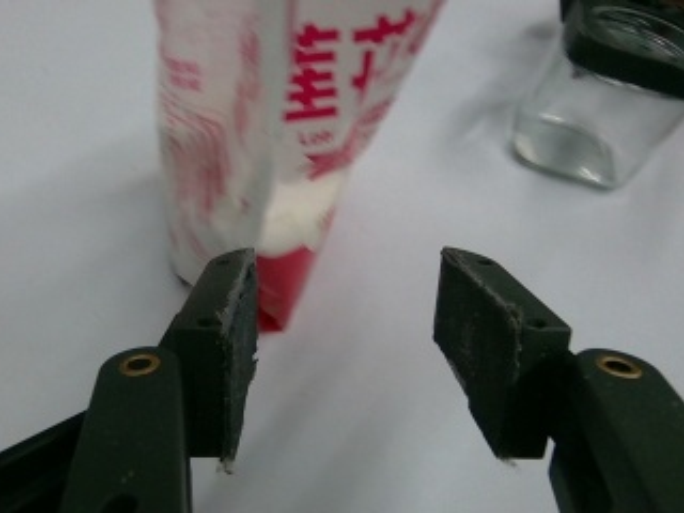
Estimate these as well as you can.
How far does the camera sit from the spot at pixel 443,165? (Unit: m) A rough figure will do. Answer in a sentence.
Measured from the camera, the spot at pixel 443,165 is 0.29 metres away.

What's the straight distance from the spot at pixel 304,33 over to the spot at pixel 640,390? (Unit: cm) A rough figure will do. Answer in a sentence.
The spot at pixel 640,390 lies at a distance from the spot at pixel 304,33 of about 10 centimetres.

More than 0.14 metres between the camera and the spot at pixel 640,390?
No

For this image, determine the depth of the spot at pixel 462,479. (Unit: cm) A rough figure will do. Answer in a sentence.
Relative to the camera, the spot at pixel 462,479 sits at a depth of 18 centimetres.

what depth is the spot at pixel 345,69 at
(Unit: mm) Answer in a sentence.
The distance between the lens and the spot at pixel 345,69 is 123 millimetres.

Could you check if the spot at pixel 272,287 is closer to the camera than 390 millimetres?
Yes

